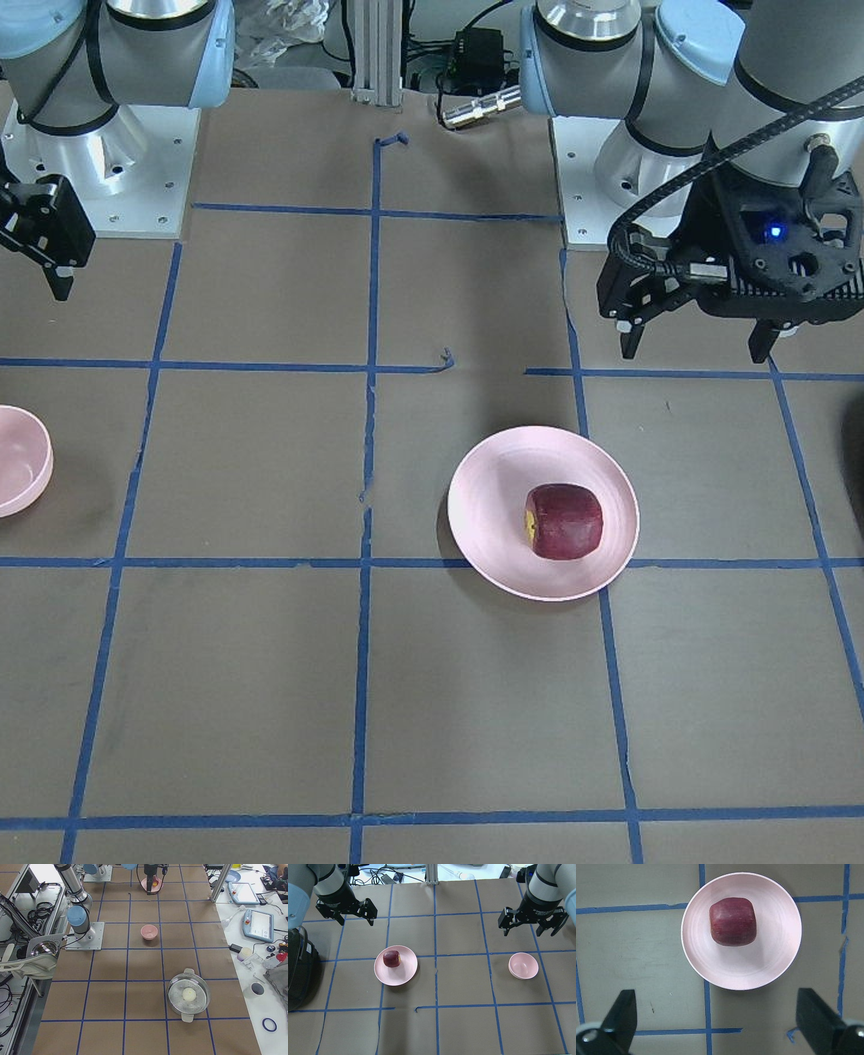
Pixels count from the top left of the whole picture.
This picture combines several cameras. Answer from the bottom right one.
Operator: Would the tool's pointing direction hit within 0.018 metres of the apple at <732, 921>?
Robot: no
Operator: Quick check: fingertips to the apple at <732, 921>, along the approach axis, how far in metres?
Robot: about 0.228 metres
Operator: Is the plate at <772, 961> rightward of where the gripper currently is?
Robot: yes
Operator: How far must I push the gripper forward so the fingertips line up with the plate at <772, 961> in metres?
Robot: about 0.297 metres
